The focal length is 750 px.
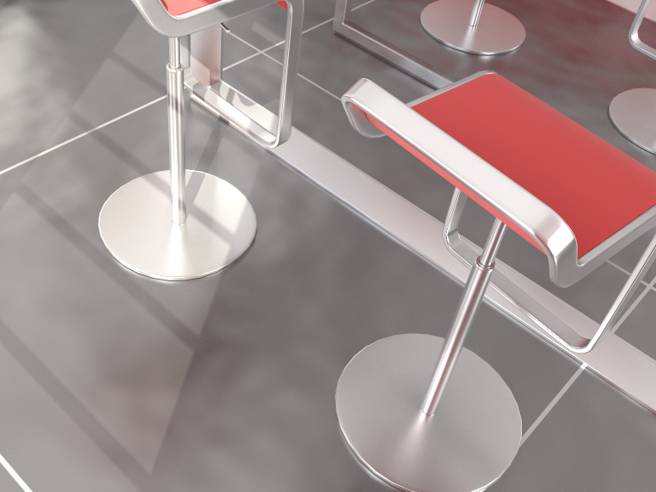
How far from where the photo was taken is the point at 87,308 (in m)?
1.79

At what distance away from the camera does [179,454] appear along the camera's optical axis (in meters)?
1.56

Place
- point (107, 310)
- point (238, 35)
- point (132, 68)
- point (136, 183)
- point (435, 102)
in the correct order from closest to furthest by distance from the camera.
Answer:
point (435, 102) → point (107, 310) → point (136, 183) → point (132, 68) → point (238, 35)

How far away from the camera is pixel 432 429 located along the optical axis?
1.66m

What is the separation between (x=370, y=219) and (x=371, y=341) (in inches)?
16.9

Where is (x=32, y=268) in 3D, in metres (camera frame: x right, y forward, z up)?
(-0.74, 1.86, -0.06)

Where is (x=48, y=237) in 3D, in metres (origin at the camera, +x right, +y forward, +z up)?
(-0.73, 1.93, 0.02)

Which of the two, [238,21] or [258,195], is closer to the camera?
[258,195]

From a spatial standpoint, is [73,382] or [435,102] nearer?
[435,102]

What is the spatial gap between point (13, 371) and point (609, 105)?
2123 mm

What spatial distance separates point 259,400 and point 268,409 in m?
0.03

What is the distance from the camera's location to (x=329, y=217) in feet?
6.95

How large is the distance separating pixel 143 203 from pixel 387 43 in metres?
1.20

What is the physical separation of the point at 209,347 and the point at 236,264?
275 millimetres

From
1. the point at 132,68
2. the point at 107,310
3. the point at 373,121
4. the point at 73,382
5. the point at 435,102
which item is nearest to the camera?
the point at 373,121

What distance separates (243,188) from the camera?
7.09ft

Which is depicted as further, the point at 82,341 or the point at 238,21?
the point at 238,21

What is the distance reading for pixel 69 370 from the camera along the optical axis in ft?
5.46

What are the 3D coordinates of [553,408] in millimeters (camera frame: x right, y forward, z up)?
(520, 1756, -374)

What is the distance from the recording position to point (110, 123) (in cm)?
230

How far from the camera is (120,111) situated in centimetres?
234

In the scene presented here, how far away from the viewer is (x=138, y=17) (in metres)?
2.75

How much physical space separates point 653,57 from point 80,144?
179 cm
